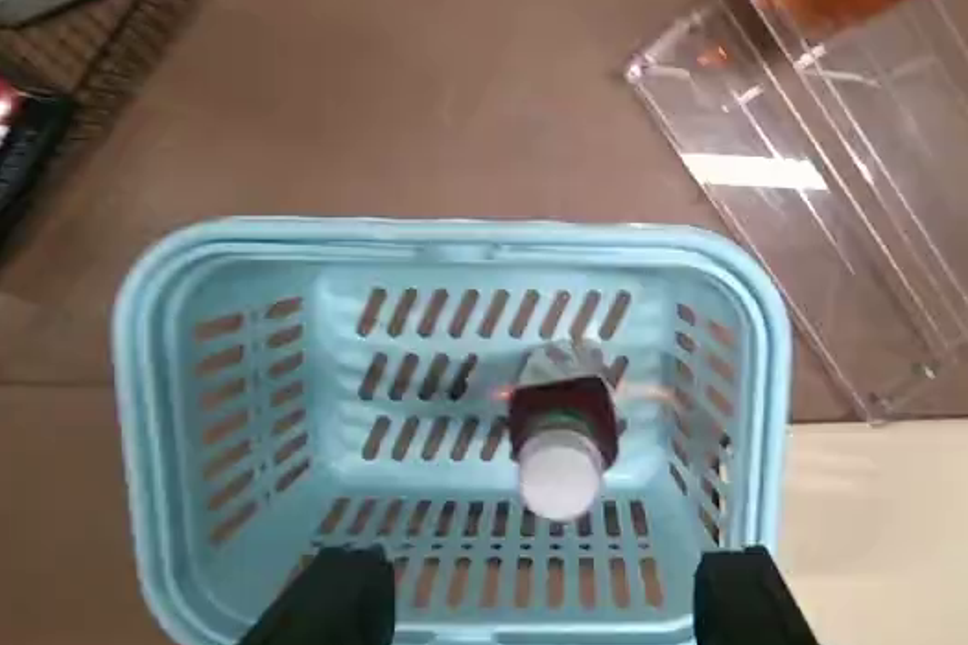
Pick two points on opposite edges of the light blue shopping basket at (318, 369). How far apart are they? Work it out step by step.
Real span ≈ 31.9 cm
Edge pixels: (123, 441), (781, 454)
Span in the image = √((781 − 123)² + (454 − 441)²) = 658 px
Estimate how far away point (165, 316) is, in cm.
34.3
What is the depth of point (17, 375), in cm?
51.3
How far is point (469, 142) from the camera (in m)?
0.495
